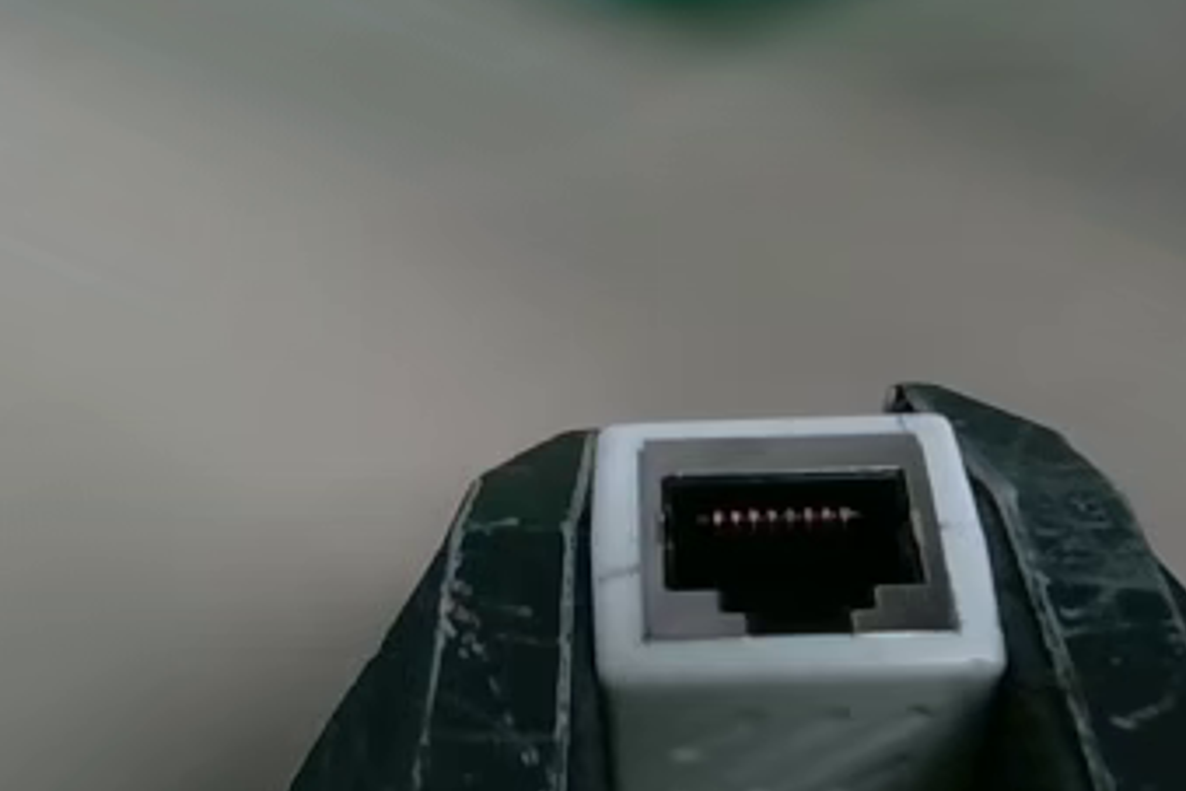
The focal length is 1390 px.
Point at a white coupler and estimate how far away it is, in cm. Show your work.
Pixel: (792, 677)
Opposite edges: (606, 707), (991, 691)
Span in the image = √((991 - 606)² + (707 - 691)²) = 385 px
Physical span ≈ 1.9 cm
Depth = focal length × physical span / span in the image = 1390 × 1.9 / 385 = 6.9 cm
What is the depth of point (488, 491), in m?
0.078
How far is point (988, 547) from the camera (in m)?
0.074
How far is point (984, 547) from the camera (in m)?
0.074
